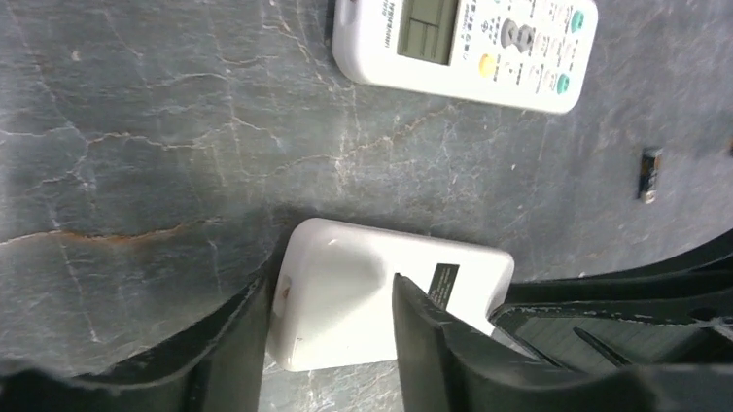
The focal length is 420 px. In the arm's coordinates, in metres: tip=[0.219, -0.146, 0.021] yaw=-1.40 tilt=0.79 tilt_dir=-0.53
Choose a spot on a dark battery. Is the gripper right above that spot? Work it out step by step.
Dark battery: pixel (652, 153)
Where the gripper would land: (330, 288)
Gap right in the image ≈ 0.280 m
Gap up in the image ≈ 0.032 m
Image right, in the arm's axes = (cos(yaw), sin(yaw)) = (cos(-1.40), sin(-1.40)) = (0.170, -0.985)
Image up, in the arm's axes = (-sin(yaw), cos(yaw)) = (0.985, 0.170)
Move = gap right × image right + gap up × image up = 0.280 × (0.170, -0.985) + 0.032 × (0.985, 0.170) = (0.079, -0.270) m
Goal = tip + move = (0.219, -0.146) + (0.079, -0.270) = (0.298, -0.416) m
Distance to move = √(0.079² + (-0.270)²) = 0.281 m
Lined up (within 0.02 m)? 0.281 ≥ 0.02, so no
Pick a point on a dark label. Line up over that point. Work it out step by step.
Dark label: pixel (446, 271)
Where the gripper would land: (330, 288)
Gap right in the image ≈ 0.058 m
Gap up in the image ≈ -0.006 m (as if seen from straight overhead; perspective puts the point's pixel above the landing spot)
Image right, in the arm's axes = (cos(yaw), sin(yaw)) = (cos(-1.40), sin(-1.40)) = (0.170, -0.985)
Image up, in the arm's axes = (-sin(yaw), cos(yaw)) = (0.985, 0.170)
Move = gap right × image right + gap up × image up = 0.058 × (0.170, -0.985) + (-0.006) × (0.985, 0.170) = (0.004, -0.058) m
Goal = tip + move = (0.219, -0.146) + (0.004, -0.058) = (0.223, -0.204) m
Distance to move = √(0.004² + (-0.058)²) = 0.058 m
Already lined up (within 0.02 m)? 0.058 ≥ 0.02, so no
